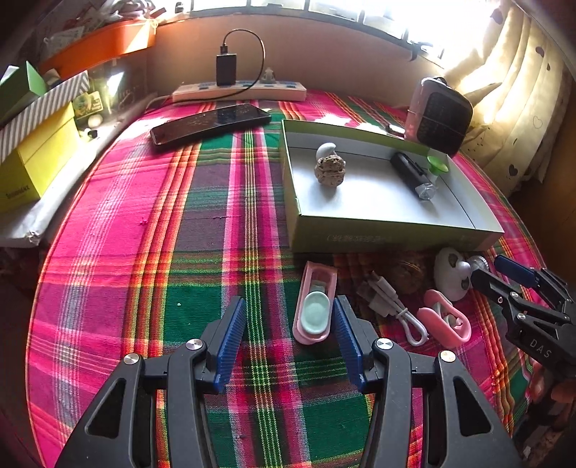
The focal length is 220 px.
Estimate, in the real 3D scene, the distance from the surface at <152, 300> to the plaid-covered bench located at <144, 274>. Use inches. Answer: Around 0.9 inches.
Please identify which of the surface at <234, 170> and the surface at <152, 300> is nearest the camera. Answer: The surface at <152, 300>.
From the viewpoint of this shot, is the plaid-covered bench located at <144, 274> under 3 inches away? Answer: No.
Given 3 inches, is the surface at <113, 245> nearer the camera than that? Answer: No.
